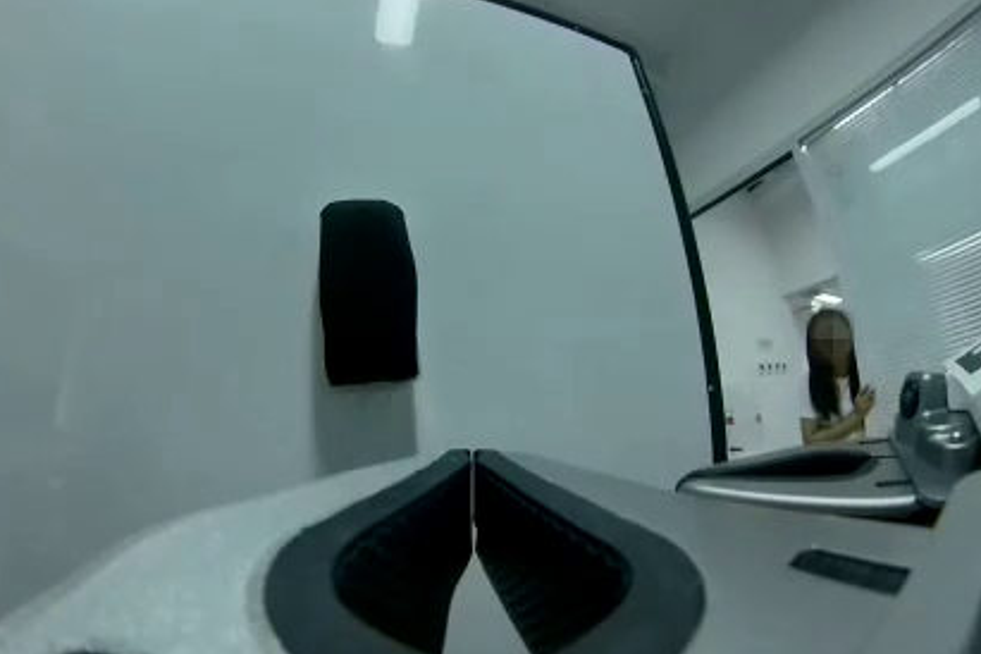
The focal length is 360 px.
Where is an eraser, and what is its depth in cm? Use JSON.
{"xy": [368, 292], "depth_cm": 20.0}
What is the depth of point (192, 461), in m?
0.165
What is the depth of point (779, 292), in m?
2.568
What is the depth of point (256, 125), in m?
0.248
